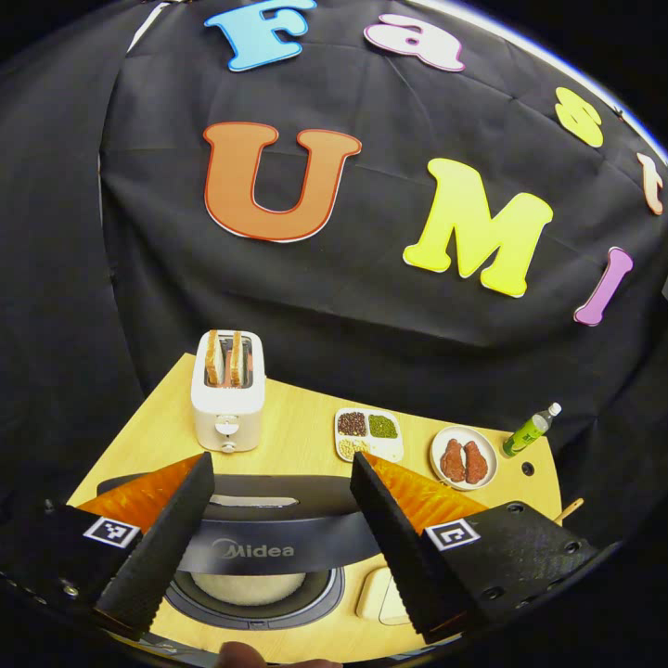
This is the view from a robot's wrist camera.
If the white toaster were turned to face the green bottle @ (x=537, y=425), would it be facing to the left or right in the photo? right
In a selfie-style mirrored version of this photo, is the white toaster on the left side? no
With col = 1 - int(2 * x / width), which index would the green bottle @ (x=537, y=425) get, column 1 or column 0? column 0
